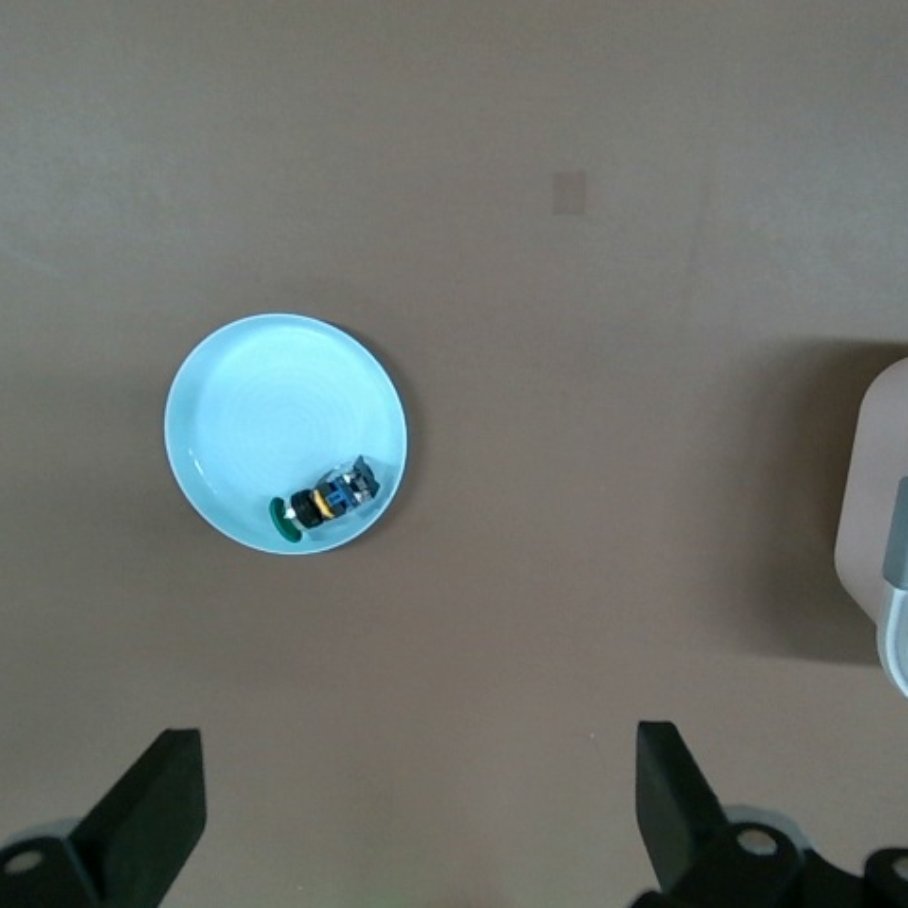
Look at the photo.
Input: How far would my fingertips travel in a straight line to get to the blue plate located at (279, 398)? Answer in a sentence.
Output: Measured at the fingertips, my distance to the blue plate located at (279, 398) is 433 mm.
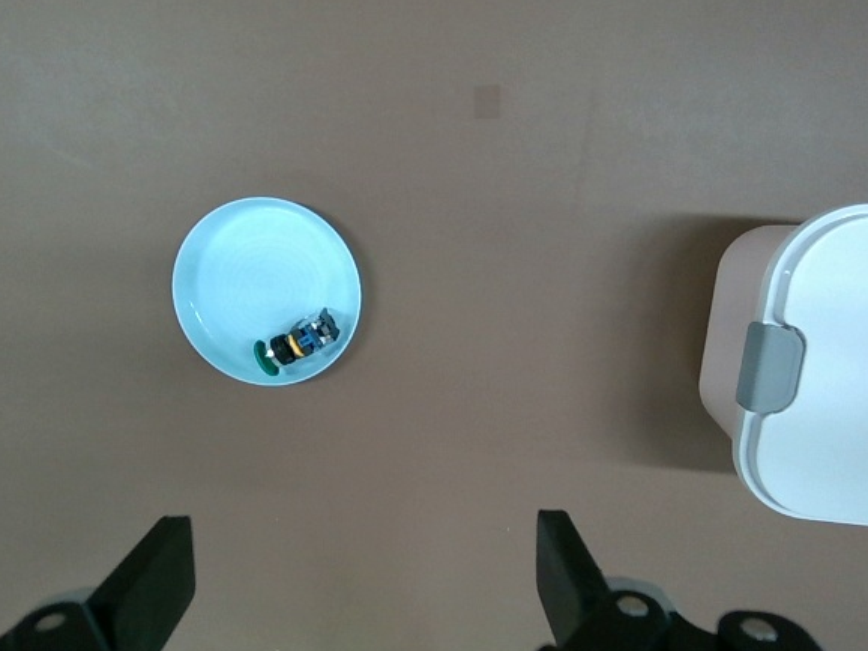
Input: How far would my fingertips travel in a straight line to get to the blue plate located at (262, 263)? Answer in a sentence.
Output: Measured at the fingertips, my distance to the blue plate located at (262, 263) is 437 mm.
